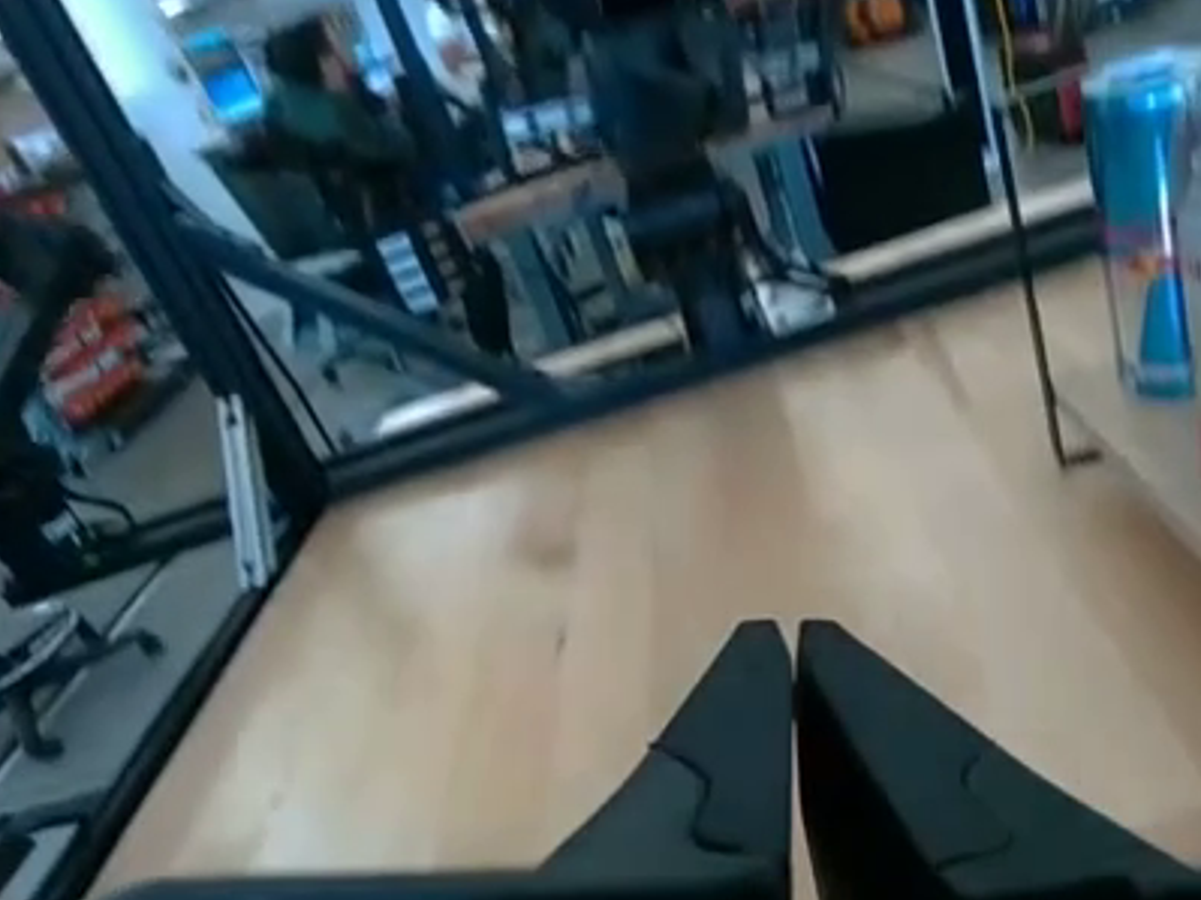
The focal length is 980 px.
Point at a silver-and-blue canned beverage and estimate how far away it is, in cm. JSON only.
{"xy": [1160, 97], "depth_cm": 35.5}
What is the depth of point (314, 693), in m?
0.538
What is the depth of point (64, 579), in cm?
81.0
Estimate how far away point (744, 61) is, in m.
0.495
